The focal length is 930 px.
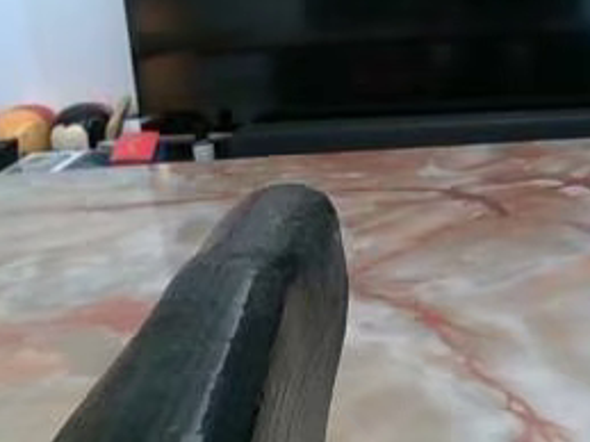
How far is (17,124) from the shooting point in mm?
1561

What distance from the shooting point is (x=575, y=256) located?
510mm

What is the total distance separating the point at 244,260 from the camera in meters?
0.080

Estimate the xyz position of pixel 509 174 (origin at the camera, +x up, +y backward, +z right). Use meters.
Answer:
(0.036, -0.700, 0.166)

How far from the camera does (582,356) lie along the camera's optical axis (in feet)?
1.302

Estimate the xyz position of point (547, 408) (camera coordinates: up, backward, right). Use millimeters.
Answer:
(-75, -361, 100)

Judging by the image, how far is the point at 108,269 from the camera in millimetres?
591

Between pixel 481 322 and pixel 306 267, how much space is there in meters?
0.374

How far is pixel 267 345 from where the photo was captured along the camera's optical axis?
0.233ft

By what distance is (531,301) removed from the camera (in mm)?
460

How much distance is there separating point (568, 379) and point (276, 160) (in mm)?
476

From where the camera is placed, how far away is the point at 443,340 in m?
0.432

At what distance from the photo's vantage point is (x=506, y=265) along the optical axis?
51.2cm

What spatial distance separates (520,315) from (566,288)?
0.039 meters

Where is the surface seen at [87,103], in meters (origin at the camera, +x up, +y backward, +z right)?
(0.200, -1.609, -0.341)
